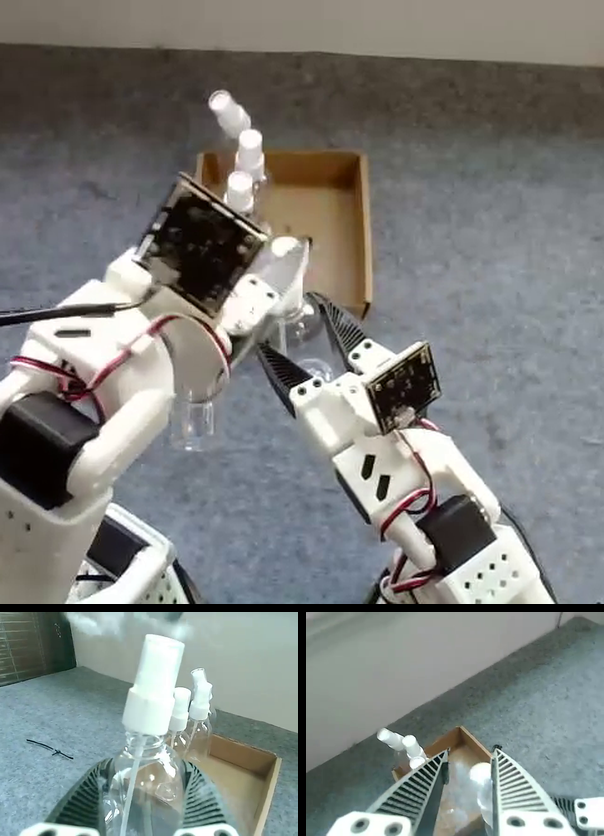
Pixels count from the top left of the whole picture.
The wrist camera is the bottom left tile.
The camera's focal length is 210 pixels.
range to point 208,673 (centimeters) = 46.6
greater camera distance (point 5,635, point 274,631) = point 5,635
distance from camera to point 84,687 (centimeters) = 57.9
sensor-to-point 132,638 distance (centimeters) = 54.7
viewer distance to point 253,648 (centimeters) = 39.5
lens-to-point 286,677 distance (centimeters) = 38.2
